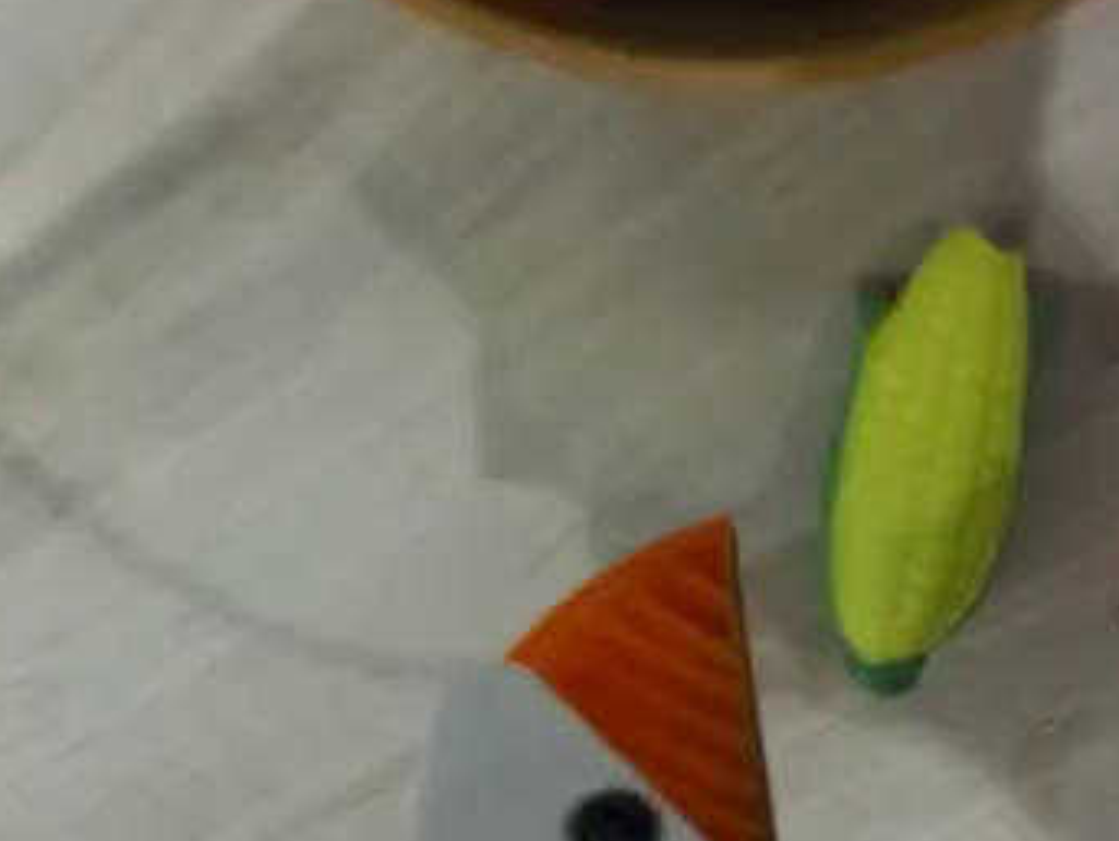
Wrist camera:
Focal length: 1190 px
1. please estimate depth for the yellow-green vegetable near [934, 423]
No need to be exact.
21cm.
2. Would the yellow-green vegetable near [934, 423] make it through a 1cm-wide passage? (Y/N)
N.
